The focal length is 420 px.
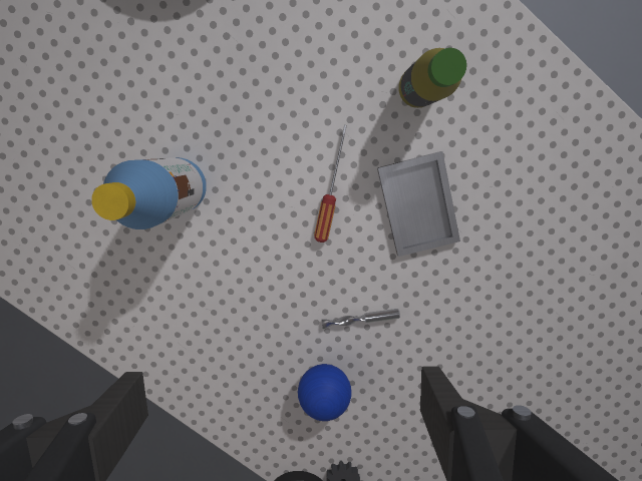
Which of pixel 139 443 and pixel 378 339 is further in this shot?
pixel 139 443

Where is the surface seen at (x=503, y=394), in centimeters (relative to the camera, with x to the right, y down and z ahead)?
(24.1, 20.3, 55.3)

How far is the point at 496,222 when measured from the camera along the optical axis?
0.505 m

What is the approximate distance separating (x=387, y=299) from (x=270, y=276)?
150 millimetres

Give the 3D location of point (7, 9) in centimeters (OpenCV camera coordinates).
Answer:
(-34.4, -25.4, 46.0)

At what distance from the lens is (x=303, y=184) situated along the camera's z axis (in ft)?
1.633

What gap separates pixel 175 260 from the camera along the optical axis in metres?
0.519

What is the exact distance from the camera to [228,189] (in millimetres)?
500

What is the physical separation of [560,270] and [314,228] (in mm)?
307

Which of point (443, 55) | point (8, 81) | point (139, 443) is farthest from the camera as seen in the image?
point (139, 443)

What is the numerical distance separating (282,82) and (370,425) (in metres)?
0.452

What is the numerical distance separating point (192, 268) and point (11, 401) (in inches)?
48.27

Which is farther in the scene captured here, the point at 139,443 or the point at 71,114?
the point at 139,443

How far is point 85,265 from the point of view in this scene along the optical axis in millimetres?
522

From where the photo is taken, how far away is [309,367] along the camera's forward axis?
0.548 m

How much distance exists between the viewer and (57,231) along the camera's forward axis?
1.683 ft

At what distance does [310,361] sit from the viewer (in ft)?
1.792
